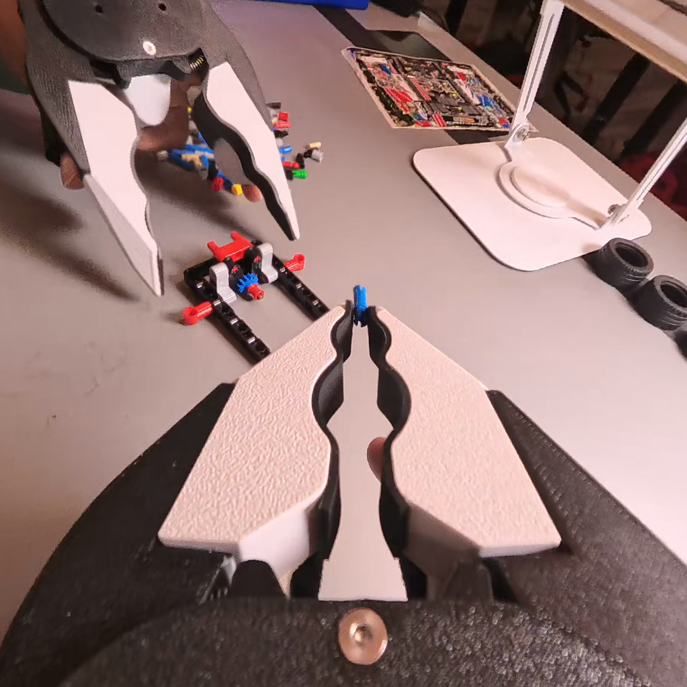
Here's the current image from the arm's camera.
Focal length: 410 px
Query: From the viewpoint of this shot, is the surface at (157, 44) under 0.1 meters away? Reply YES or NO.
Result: NO
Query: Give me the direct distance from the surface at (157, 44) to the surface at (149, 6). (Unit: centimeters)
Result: Estimated: 1.7 centimeters.
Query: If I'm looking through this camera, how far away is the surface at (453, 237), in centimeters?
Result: Estimated at 34.0 centimeters.
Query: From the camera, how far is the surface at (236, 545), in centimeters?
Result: The surface at (236, 545) sits about 6.4 centimeters away.
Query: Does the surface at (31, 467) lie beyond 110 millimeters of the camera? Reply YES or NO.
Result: YES
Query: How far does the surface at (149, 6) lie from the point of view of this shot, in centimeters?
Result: Maybe 20.8 centimeters.
